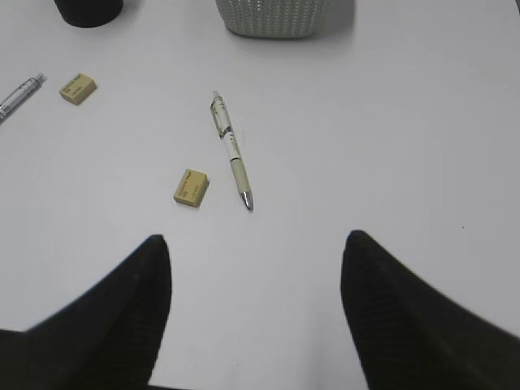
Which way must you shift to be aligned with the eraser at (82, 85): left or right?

left

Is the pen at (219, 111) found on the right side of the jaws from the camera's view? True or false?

false

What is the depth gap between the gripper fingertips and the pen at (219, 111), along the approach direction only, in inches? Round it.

approximately 12 inches

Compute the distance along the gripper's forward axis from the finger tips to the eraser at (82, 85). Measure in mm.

approximately 340 millimetres

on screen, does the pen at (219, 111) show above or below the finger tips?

above

